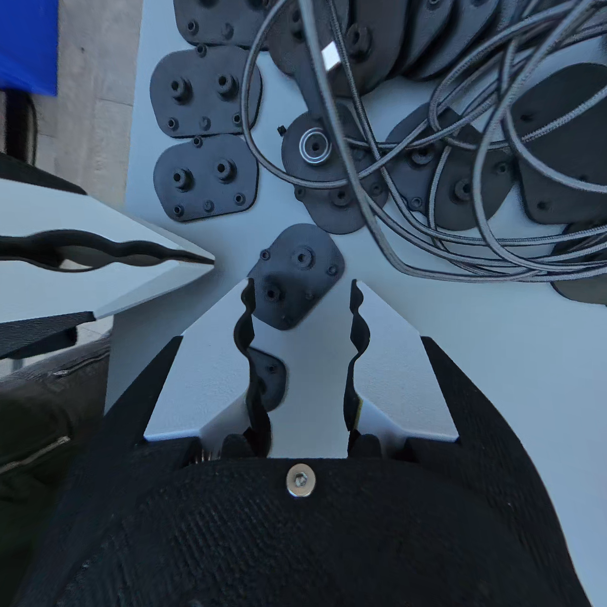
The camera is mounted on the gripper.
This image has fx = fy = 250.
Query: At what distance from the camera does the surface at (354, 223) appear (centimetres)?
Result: 15.0 cm
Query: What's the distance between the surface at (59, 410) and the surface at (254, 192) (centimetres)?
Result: 35.6 cm
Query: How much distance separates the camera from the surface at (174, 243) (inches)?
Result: 5.3 in
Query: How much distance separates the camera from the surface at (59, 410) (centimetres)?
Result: 30.3 cm
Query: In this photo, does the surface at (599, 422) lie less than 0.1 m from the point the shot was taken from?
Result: no
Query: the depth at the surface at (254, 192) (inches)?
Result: 6.2 in
